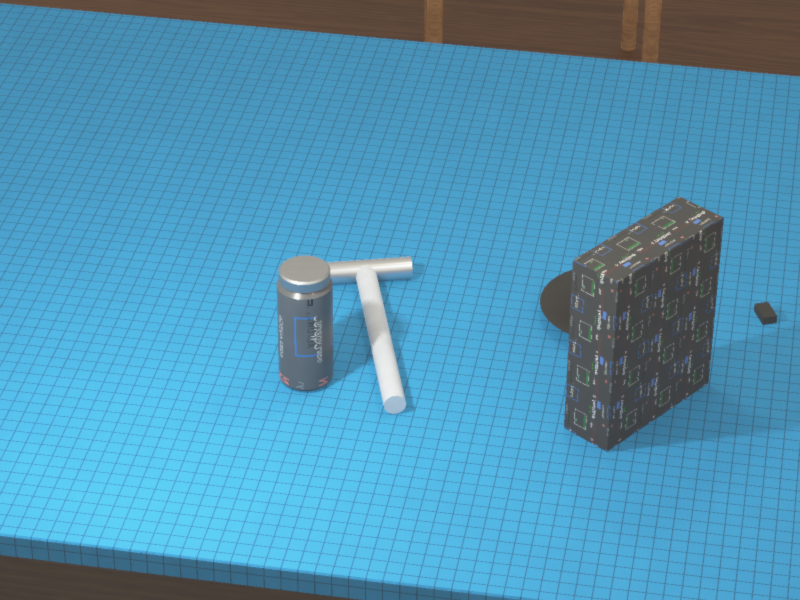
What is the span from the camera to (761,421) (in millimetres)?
2801

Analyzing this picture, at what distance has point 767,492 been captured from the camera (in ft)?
8.850

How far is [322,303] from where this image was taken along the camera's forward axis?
9.109 ft

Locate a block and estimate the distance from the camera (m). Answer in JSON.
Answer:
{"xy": [765, 313], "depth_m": 2.956}

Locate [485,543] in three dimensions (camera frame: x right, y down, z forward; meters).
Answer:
(0.088, 0.252, 2.625)

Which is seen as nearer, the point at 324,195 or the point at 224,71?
the point at 324,195

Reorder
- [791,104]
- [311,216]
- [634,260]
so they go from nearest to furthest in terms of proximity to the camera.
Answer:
[634,260], [311,216], [791,104]

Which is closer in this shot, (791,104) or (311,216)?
(311,216)

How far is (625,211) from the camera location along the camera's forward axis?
3156 millimetres

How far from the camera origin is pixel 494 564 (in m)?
2.597

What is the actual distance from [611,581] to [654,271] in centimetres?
33.4

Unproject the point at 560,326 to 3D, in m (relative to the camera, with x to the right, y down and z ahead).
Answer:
(0.184, 0.030, 2.920)

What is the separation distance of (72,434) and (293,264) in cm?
30.4

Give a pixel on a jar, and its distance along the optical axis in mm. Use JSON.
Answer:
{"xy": [305, 323], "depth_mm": 2782}

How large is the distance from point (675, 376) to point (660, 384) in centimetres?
2.6

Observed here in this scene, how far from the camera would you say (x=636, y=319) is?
2.685 meters

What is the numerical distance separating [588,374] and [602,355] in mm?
38

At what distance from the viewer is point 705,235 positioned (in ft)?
8.922

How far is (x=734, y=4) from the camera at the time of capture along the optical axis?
5.046 m
